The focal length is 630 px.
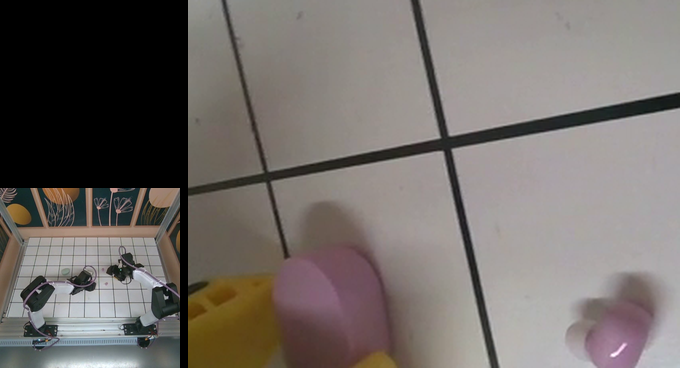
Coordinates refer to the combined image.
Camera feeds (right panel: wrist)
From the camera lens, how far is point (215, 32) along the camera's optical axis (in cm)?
27.4

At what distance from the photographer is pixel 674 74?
0.154 m

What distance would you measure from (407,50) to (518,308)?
0.300 feet

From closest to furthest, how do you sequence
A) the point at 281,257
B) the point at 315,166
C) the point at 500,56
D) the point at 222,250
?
the point at 500,56 < the point at 315,166 < the point at 281,257 < the point at 222,250

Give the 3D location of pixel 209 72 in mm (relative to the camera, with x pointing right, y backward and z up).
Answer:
(-97, -283, 49)

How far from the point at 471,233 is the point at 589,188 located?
1.85 inches

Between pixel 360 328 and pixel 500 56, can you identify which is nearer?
pixel 500 56

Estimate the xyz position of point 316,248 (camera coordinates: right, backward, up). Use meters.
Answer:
(-0.047, -0.261, -0.026)

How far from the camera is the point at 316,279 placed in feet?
0.755

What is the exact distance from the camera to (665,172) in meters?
0.161

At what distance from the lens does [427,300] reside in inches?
8.94

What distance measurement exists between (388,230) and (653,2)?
12.3 centimetres

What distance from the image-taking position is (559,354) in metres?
0.195

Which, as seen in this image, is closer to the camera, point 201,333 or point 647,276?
point 647,276

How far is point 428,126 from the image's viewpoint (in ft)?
0.687

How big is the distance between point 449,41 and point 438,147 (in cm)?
3.4

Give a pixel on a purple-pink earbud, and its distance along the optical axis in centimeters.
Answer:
(616, 338), 16.8 centimeters

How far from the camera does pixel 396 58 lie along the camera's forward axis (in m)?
0.212
